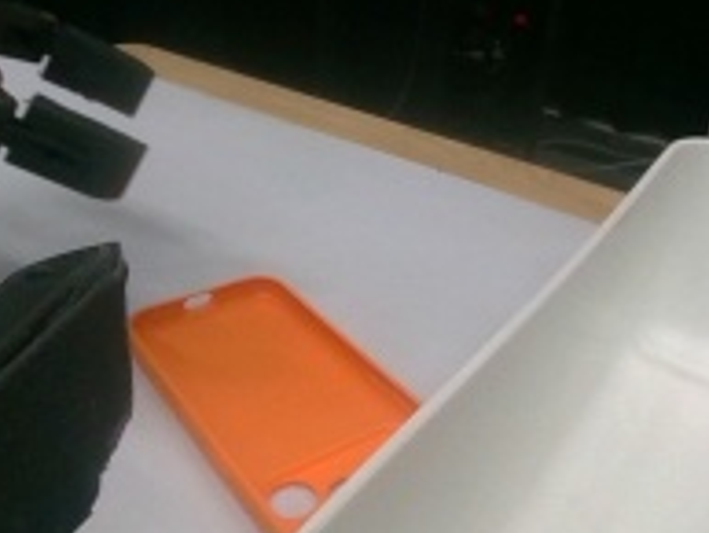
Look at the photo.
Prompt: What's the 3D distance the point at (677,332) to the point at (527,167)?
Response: Around 244 millimeters.

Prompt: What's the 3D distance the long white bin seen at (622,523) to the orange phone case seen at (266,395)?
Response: Around 138 millimeters.

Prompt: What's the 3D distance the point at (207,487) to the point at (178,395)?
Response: Around 41 millimeters.

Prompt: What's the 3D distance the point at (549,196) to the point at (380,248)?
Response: Around 165 millimeters.

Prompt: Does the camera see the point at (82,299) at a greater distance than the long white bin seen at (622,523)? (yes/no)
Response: No.

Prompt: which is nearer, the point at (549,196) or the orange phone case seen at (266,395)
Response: The orange phone case seen at (266,395) is nearer.

